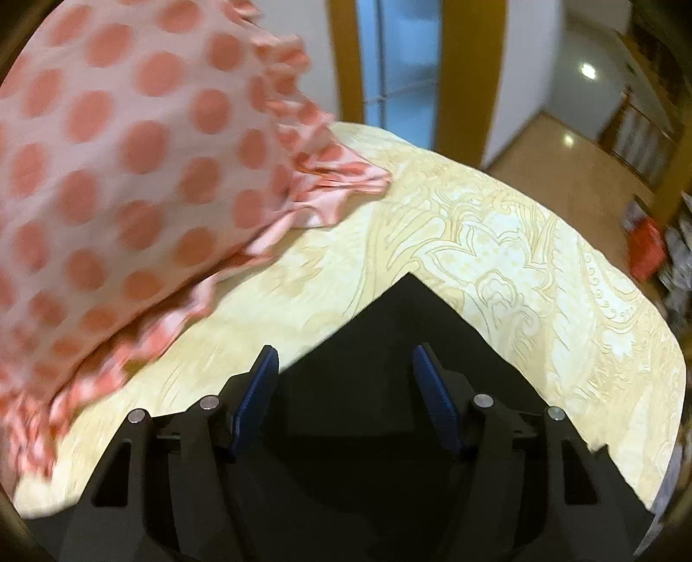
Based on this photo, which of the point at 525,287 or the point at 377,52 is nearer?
the point at 525,287

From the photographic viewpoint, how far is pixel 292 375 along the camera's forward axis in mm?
131

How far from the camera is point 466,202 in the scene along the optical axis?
20.0 centimetres

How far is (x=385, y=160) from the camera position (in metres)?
0.233

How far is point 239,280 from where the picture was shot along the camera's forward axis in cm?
17.5

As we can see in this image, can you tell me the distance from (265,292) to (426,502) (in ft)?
0.505

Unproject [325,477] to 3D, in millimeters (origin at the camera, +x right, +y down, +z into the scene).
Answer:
(-9, 90, 98)

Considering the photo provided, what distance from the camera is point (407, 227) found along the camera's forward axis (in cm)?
19.0

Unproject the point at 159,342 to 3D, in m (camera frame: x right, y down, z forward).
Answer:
(-0.131, 0.043, 0.150)

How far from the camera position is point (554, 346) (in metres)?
0.134

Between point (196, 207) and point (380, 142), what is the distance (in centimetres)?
20.2

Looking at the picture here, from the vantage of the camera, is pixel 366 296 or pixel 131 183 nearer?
pixel 131 183

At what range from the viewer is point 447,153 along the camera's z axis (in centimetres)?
121.9

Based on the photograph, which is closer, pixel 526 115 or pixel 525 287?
pixel 525 287

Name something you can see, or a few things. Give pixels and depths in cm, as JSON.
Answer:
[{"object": "bed", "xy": [497, 242], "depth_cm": 17.9}]

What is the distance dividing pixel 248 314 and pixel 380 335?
84 mm

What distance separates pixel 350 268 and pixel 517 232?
0.141 meters

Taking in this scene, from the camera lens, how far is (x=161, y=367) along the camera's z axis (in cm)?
14.3
